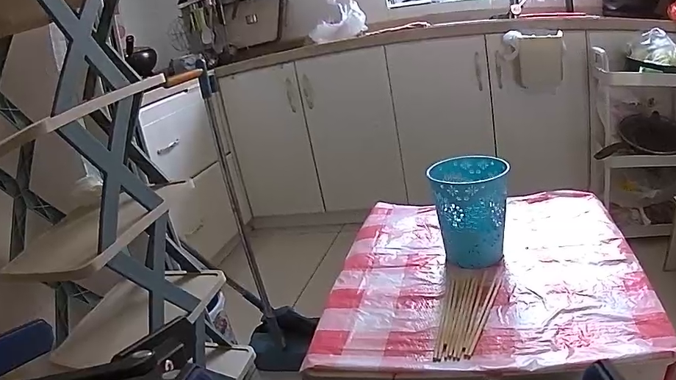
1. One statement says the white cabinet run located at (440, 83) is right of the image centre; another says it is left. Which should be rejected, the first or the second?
The second.
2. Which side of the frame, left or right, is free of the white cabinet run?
Left.
